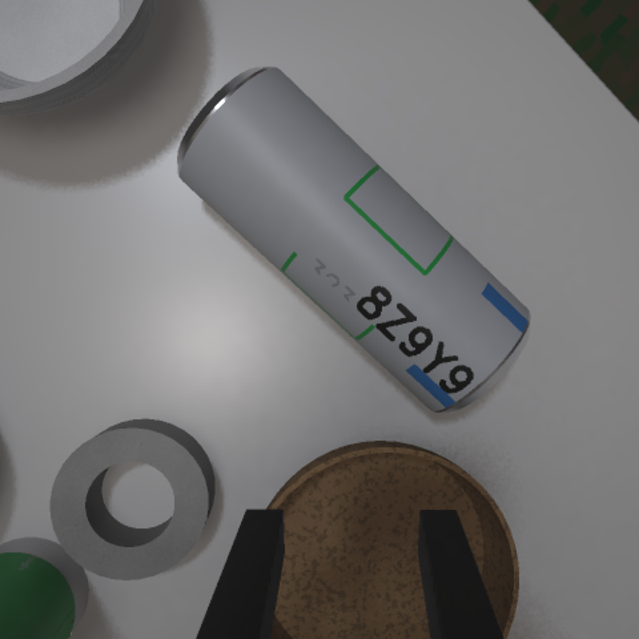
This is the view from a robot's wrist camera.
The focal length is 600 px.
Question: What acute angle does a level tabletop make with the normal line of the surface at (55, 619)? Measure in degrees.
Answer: 0

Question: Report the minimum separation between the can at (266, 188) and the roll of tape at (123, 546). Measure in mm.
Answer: 73

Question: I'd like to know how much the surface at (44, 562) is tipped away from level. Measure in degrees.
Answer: 89

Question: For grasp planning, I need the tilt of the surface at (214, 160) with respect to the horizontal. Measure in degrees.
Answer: 35

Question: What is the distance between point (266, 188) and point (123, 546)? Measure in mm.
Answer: 142

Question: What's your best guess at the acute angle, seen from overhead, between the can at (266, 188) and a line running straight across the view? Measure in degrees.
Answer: 43

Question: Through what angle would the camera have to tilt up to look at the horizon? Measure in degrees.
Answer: 88

